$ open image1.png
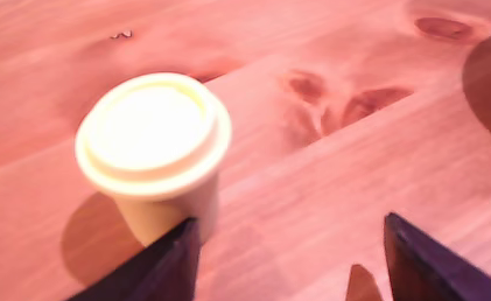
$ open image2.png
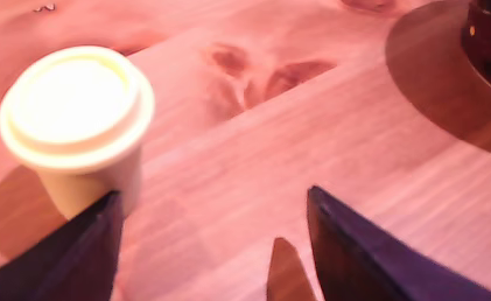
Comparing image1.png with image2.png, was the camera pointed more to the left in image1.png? yes
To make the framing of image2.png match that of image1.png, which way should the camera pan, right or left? left
